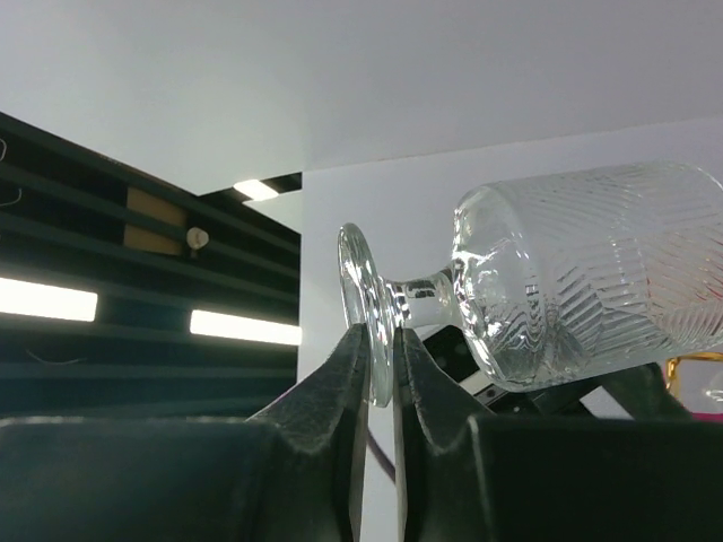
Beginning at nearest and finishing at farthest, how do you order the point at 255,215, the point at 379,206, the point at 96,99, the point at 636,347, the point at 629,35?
the point at 636,347 < the point at 629,35 < the point at 96,99 < the point at 379,206 < the point at 255,215

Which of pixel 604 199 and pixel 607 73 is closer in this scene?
pixel 604 199

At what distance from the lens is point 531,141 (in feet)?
2.75

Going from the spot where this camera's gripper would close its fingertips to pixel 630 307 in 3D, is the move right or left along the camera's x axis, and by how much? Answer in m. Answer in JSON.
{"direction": "right", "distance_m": 0.068}

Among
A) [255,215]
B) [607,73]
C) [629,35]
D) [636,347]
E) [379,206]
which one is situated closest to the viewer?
[636,347]

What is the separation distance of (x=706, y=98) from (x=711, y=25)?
181mm

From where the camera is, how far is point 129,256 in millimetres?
2027

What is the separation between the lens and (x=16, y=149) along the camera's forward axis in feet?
5.43

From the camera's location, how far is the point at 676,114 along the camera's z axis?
0.73 meters

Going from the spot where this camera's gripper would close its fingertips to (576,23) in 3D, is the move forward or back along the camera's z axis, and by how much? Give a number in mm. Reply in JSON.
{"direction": "forward", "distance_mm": 397}

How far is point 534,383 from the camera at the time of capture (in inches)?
5.61

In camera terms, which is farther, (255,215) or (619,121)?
(255,215)

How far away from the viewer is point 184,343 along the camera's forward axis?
2.30 m

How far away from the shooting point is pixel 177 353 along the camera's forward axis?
7.411 feet

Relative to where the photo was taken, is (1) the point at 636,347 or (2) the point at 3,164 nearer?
(1) the point at 636,347

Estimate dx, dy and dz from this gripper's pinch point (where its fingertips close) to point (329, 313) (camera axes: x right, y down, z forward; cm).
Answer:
(-6.6, 6.3, 79.1)

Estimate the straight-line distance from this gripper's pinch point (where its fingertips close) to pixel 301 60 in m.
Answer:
0.57

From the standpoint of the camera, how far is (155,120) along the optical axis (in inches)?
31.04

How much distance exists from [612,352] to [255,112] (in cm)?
71.7

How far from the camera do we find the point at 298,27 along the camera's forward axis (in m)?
0.57

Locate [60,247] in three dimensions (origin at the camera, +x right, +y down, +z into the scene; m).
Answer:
(-1.056, -0.081, 1.775)

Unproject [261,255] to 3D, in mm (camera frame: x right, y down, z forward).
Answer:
(-560, -86, 2808)

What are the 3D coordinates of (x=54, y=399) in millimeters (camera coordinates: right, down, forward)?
(-1058, 444, 1746)

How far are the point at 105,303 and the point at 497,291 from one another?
6.757ft

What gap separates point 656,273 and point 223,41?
0.59 m

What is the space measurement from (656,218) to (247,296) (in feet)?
8.78

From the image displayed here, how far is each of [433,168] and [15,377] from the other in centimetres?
152.9
